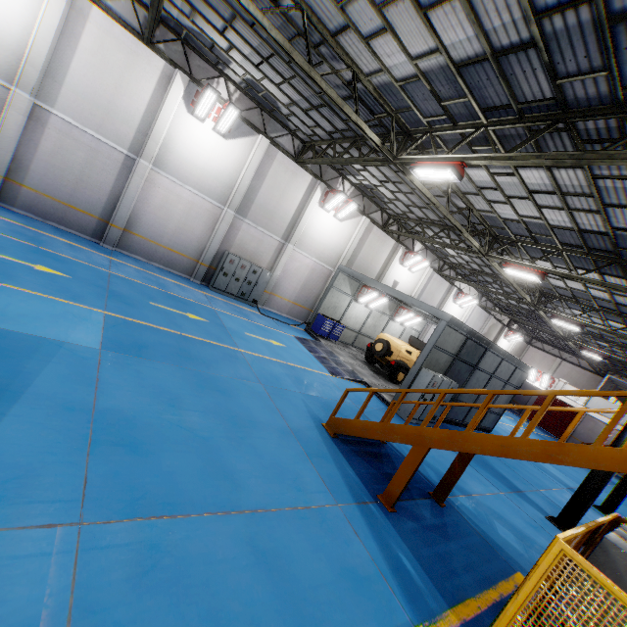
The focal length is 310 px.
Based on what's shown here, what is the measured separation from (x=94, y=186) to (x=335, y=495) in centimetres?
1475

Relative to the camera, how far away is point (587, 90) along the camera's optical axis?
20.3 ft

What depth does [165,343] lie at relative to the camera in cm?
823

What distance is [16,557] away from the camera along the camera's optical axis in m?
2.85

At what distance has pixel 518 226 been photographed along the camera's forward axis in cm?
1319

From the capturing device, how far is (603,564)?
14.4 feet

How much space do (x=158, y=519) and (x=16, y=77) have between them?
15.4m

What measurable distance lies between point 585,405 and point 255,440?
29428 mm

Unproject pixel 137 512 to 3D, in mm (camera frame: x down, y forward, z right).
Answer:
(2401, 3775, -2118)

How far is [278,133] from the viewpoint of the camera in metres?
15.8

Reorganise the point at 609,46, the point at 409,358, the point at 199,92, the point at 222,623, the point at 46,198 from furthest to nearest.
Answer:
the point at 409,358 → the point at 199,92 → the point at 46,198 → the point at 609,46 → the point at 222,623

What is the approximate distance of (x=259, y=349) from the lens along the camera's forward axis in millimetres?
11602

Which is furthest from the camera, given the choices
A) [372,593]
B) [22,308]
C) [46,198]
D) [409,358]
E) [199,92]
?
[409,358]

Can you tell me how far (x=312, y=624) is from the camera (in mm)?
3600

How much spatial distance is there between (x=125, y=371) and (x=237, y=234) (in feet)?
38.5

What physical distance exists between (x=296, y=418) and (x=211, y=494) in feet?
11.9

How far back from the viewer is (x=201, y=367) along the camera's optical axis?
7988mm

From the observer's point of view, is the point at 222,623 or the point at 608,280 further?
the point at 608,280

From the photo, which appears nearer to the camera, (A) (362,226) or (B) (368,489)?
(B) (368,489)

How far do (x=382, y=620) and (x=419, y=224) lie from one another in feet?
61.0

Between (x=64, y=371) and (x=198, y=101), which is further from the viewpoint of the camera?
(x=198, y=101)

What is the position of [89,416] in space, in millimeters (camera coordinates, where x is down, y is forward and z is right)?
(1565, 4746, -3389)

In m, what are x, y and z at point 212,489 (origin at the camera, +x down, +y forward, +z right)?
(2.61, 4.65, -1.50)
